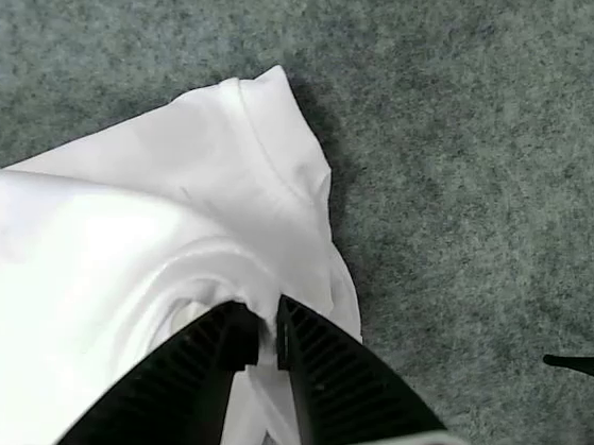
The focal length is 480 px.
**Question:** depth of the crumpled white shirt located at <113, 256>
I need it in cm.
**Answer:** Approx. 16.0 centimetres.

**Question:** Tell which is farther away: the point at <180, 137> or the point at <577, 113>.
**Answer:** The point at <577, 113>.

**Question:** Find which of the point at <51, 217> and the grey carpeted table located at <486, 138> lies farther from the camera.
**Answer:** The grey carpeted table located at <486, 138>.

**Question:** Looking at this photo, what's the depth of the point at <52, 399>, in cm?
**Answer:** Approx. 16.7 centimetres.

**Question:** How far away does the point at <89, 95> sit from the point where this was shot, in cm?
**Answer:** Approx. 20.4 centimetres.

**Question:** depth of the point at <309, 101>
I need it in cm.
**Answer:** Approx. 21.2 centimetres.

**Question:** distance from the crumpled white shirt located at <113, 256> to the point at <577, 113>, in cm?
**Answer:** Approx. 20.6 centimetres.

